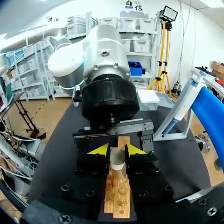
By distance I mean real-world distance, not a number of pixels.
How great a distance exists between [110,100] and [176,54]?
2555 millimetres

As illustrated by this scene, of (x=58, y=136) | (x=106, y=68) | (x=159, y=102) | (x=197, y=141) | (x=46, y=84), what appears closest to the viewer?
(x=106, y=68)

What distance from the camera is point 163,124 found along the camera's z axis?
319mm

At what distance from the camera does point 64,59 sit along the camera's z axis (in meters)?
0.193

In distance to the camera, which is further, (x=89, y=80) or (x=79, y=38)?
(x=79, y=38)

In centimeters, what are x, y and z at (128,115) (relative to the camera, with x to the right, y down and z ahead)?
(2.2, 0.5, 12.9)

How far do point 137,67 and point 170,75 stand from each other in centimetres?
97.5

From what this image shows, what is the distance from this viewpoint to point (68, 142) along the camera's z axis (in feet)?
1.262

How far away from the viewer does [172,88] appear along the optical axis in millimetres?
2216

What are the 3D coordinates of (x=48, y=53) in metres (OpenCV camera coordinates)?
(-1.402, -1.235, 1.532)

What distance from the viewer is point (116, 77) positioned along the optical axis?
165 millimetres

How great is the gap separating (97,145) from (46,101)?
8.484ft

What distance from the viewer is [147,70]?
1.895 meters

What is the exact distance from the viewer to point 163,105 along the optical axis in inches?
19.21

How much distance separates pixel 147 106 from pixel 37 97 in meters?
2.933

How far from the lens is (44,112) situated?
6.069ft

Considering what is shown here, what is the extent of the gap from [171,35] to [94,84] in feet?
8.237

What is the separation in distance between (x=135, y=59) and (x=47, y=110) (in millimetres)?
2293

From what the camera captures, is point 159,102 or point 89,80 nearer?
point 89,80

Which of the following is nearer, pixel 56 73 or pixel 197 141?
pixel 56 73

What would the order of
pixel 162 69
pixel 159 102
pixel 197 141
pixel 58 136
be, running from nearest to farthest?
pixel 58 136, pixel 159 102, pixel 197 141, pixel 162 69

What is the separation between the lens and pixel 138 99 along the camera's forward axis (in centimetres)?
53.1

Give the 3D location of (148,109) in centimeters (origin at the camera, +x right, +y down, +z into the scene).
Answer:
(20.0, -1.4, 51.3)
